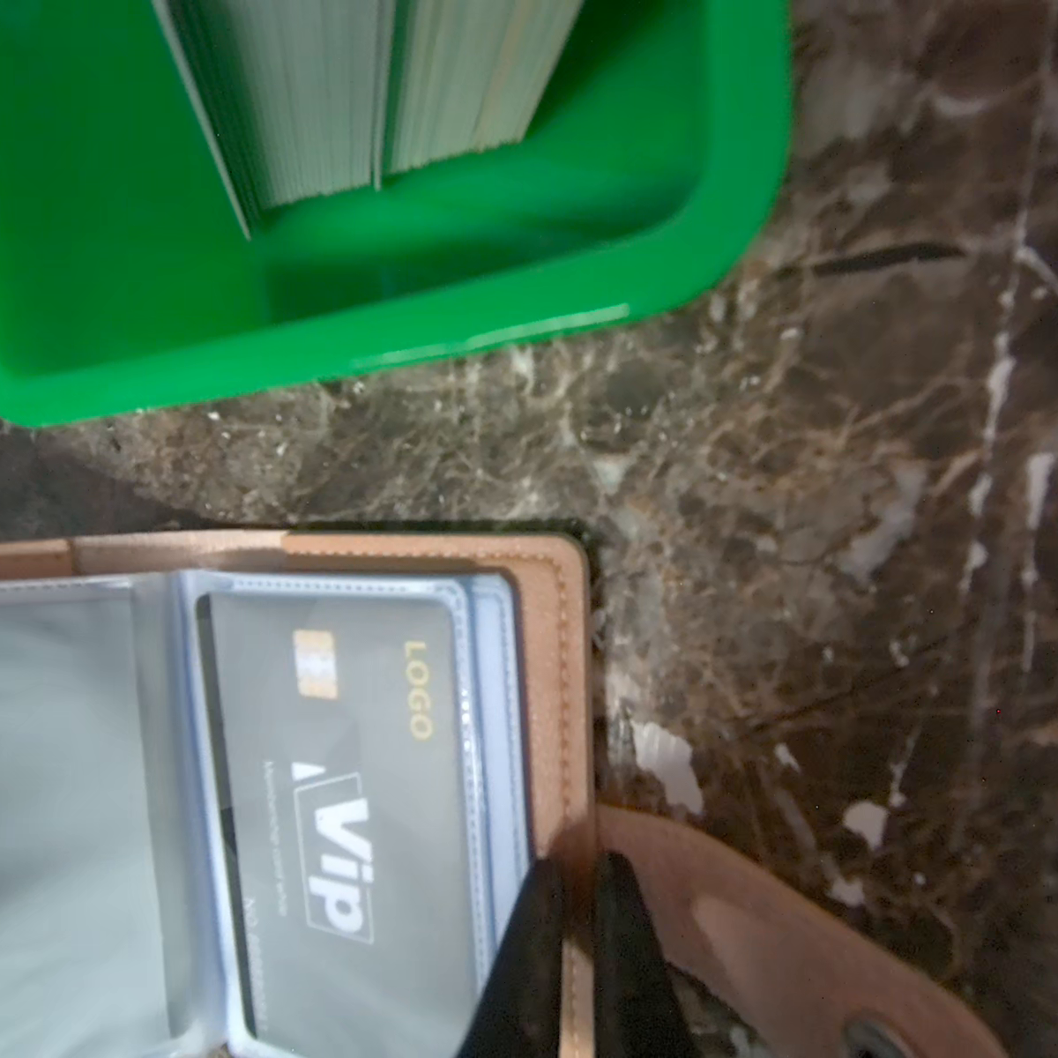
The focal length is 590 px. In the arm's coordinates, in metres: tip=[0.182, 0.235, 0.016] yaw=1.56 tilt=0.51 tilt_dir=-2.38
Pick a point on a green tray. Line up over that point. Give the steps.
Green tray: at (117, 302)
Going straight down, the gripper lands at: (578, 866)
Gap right in the picture ≈ -0.057 m
Gap up in the picture ≈ 0.084 m
Picture right, in the arm's axes = (cos(yaw), sin(yaw)) = (cos(1.56), sin(1.56)) = (0.011, 1.000)
Picture up, in the arm's axes = (-sin(yaw), cos(yaw)) = (-1.000, 0.011)
Move = gap right × picture right + gap up × picture up = -0.057 × (0.011, 1.000) + 0.084 × (-1.000, 0.011) = (-0.085, -0.056) m
New position = tip + move = (0.182, 0.235) + (-0.085, -0.056) = (0.097, 0.179) m
Distance to move = √((-0.085)² + (-0.056)²) = 0.102 m
Lined up before the move (within 0.02 m)? 0.102 ≥ 0.02, so no
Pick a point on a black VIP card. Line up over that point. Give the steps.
Black VIP card: at (329, 670)
Going straight down, the gripper lands at: (578, 866)
Gap right in the picture ≈ -0.040 m
Gap up in the picture ≈ 0.032 m
Picture right, in the arm's axes = (cos(yaw), sin(yaw)) = (cos(1.56), sin(1.56)) = (0.011, 1.000)
Picture up, in the arm's axes = (-sin(yaw), cos(yaw)) = (-1.000, 0.011)
Move = gap right × picture right + gap up × picture up = -0.040 × (0.011, 1.000) + 0.032 × (-1.000, 0.011) = (-0.032, -0.040) m
New position = tip + move = (0.182, 0.235) + (-0.032, -0.040) = (0.150, 0.195) m
Distance to move = √((-0.032)² + (-0.040)²) = 0.051 m
Lined up before the move (within 0.02 m)? 0.051 ≥ 0.02, so no
